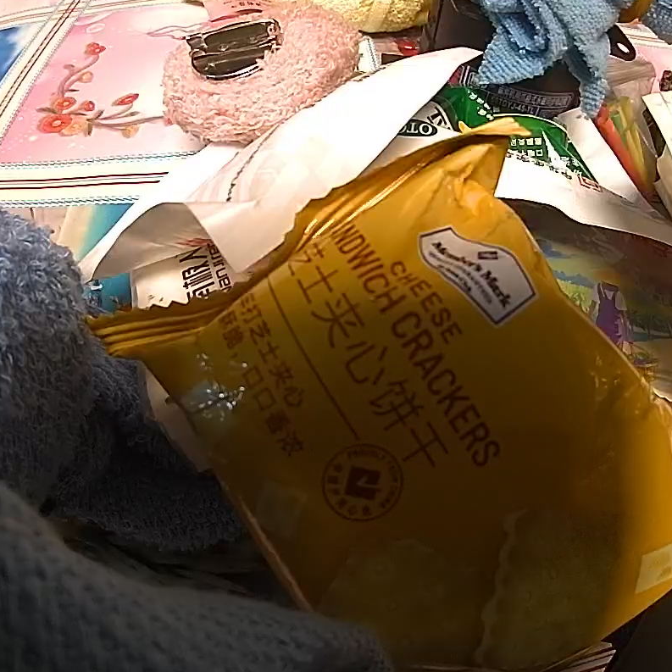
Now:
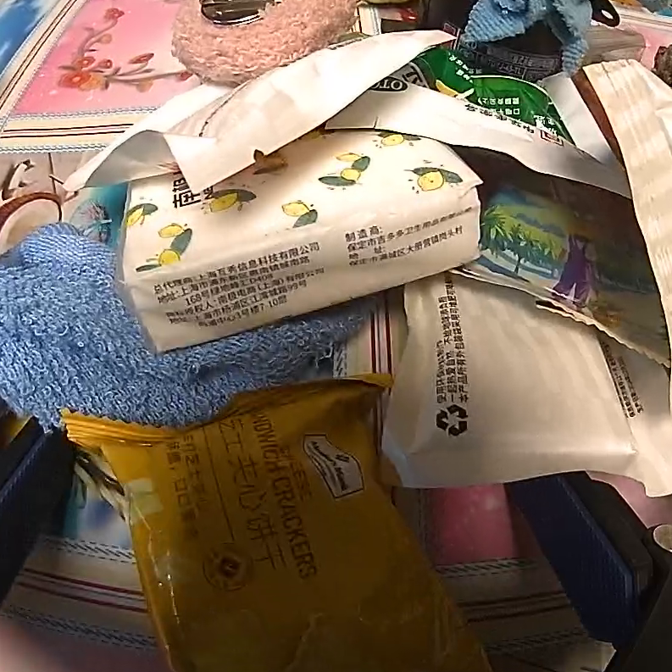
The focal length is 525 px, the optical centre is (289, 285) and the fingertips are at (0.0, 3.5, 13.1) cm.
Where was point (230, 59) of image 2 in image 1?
[230, 118]
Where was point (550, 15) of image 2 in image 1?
[569, 54]
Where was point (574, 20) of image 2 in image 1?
[595, 59]
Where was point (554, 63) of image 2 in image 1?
[568, 101]
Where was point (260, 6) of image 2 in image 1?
[257, 55]
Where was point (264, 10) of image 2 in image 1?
[263, 59]
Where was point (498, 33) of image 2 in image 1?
[515, 75]
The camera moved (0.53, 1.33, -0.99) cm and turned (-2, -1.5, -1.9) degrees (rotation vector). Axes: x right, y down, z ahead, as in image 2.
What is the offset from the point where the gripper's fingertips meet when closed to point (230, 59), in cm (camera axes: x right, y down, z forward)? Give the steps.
Match in image 1: (230, 118)
Lens distortion: too large to triangulate
Depth by eye ≈ 13.4 cm
Right of the camera ≈ -1.6 cm
Down from the camera ≈ -6.2 cm
Offset = (right, down, depth) - fingertips = (-1.6, -6.2, 13.4) - (0.0, 3.5, 13.1) = (-1.6, -9.7, 0.3) cm
If I closed now, would that point be between the fingertips? no
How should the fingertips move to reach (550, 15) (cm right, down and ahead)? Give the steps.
Match in image 1: (569, 54)
Lens distortion: large, but it has little effect on this depth
Without the rotation = (569, 54) rotated by (2, 1.5, 1.9) degrees = (600, 38)
Shift in x = 600 - 550 = 50 px
Pixels from centre = 600 - 289 = 311 px
Depth = (focal length · move right - pixels from centre · move ahead) / shift = (525 · 0.53 - 311 · (-0.99)) / 50 = (278.25 - (-307.89)) / 50 = 586.14 / 50 = 11.7 cm
Right of the camera ≈ 7.2 cm
Down from the camera ≈ -7.4 cm
Offset = (right, down, depth) - fingertips = (7.2, -7.4, 11.7) - (0.0, 3.5, 13.1) = (7.2, -10.9, -1.4) cm
If I closed now, would that point be between the fingertips? no
